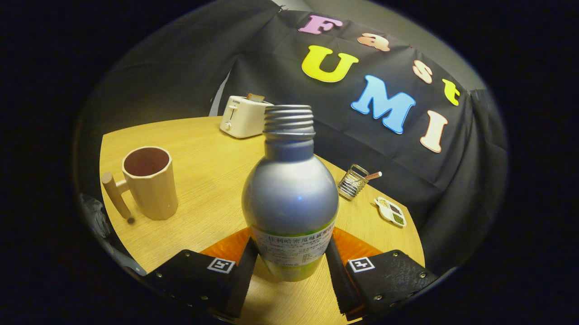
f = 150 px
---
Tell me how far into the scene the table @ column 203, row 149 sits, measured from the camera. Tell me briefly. Approximately 426 mm.
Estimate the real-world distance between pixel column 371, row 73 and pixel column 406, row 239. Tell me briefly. Around 936 mm, point to point.
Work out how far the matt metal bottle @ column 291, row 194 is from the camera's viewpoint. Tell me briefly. Its depth is about 74 mm.
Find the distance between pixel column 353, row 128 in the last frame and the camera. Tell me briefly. It's 707 mm away.
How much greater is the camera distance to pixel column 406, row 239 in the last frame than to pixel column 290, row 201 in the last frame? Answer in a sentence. Pixel column 406, row 239 in the last frame is farther by 251 mm.
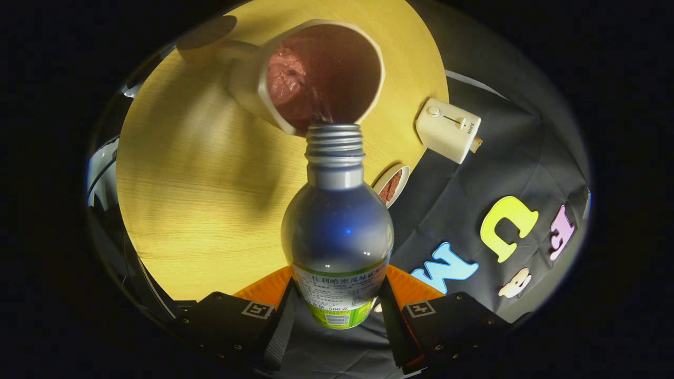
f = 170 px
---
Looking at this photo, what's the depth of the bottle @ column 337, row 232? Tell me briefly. Approximately 75 mm.
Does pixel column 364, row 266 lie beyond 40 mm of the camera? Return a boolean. True
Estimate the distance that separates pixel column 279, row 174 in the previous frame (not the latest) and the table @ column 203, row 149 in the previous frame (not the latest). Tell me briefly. They're about 459 mm apart.
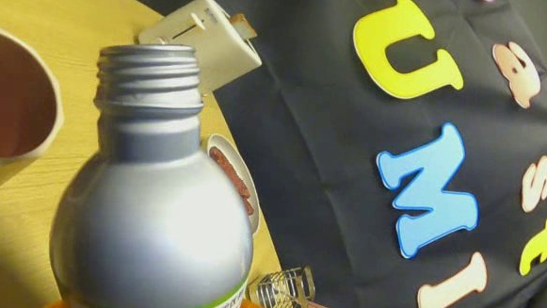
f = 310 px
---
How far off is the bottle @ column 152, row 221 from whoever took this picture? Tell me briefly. It's roughly 68 mm from the lens.
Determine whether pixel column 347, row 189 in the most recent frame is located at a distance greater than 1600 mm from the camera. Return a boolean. False
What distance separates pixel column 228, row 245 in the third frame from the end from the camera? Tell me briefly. Somewhere near 96 mm.
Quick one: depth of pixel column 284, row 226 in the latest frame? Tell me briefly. Somewhere near 824 mm.
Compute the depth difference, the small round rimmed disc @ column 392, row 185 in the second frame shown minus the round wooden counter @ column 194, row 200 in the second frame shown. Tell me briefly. It's 347 mm deeper.
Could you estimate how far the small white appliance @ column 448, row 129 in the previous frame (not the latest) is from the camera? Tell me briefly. Roughly 385 mm from the viewpoint.
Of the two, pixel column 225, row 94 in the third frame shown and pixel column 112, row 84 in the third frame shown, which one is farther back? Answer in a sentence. The more distant is pixel column 225, row 94 in the third frame shown.
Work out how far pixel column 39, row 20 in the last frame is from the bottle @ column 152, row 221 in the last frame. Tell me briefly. They're about 479 mm apart.
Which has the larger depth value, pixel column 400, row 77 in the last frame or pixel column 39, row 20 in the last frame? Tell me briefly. Looks like pixel column 400, row 77 in the last frame.
